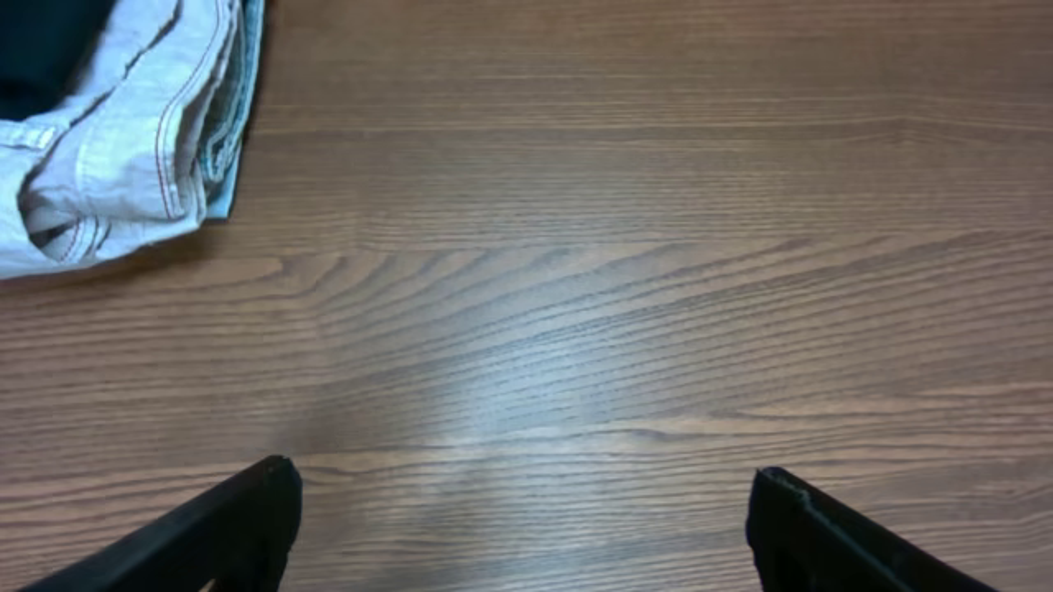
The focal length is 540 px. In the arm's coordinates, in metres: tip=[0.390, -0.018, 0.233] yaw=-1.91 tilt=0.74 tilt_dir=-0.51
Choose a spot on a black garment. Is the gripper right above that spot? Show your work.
Black garment: at (50, 27)
Spot straight below the gripper: (463, 455)
Offset right in the picture ≈ -0.203 m
Offset up in the picture ≈ 0.189 m
Picture right, in the arm's axes = (cos(yaw), sin(yaw)) = (cos(-1.91), sin(-1.91)) = (-0.333, -0.943)
Picture up, in the arm's axes = (-sin(yaw), cos(yaw)) = (0.943, -0.333)
Move = offset right × picture right + offset up × picture up = -0.203 × (-0.333, -0.943) + 0.189 × (0.943, -0.333) = (0.246, 0.128) m
Goal = tip + move = (0.390, -0.018) + (0.246, 0.128) = (0.636, 0.110) m
Length of the move = √(0.246² + 0.128²) = 0.277 m
Lined up (within 0.02 m)? 0.277 ≥ 0.02, so no
